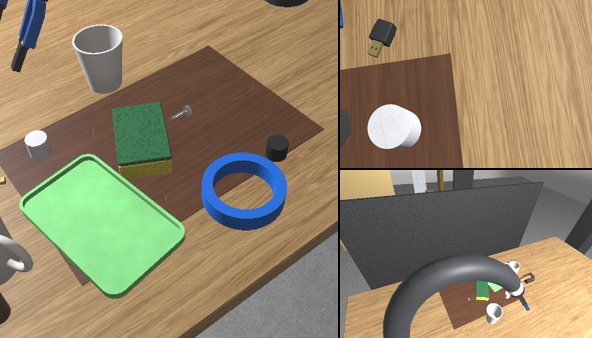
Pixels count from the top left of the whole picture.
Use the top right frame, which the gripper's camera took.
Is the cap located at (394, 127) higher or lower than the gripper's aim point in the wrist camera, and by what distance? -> Down by 5.2 centimeters
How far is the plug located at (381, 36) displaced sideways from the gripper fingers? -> Left by 7.6 centimeters
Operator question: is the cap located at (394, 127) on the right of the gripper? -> No
